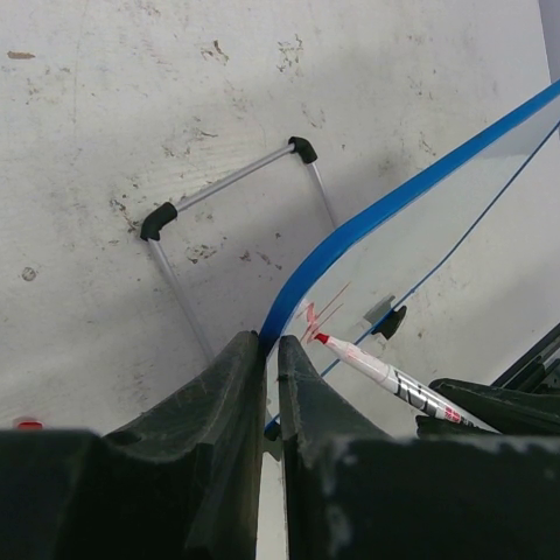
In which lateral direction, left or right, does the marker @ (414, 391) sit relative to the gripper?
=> Right.
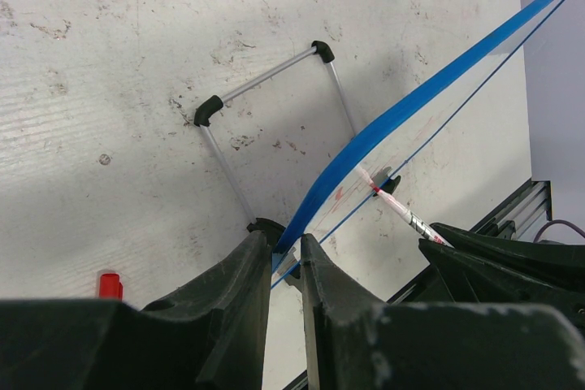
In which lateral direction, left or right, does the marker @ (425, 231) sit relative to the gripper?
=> Right.
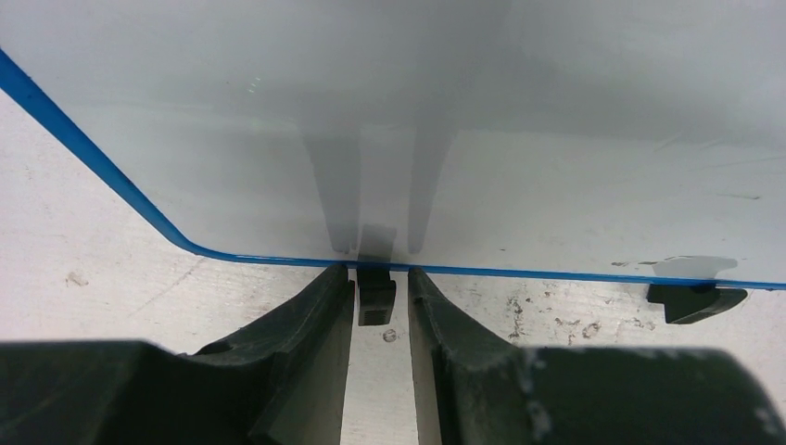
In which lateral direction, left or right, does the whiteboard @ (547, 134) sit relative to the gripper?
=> Right.
